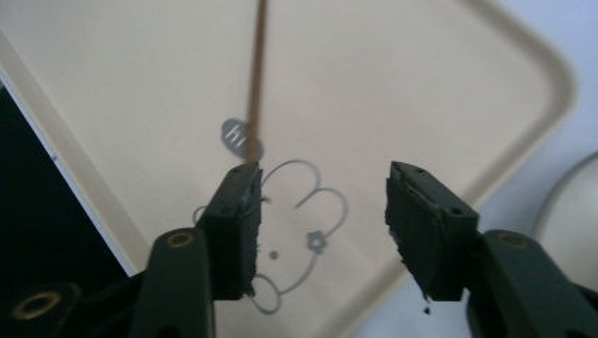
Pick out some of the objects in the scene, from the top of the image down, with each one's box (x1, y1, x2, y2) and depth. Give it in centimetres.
1. beige plastic tray: [0, 0, 574, 337], 18.8 cm
2. brown wooden stick: [245, 0, 267, 162], 18.0 cm

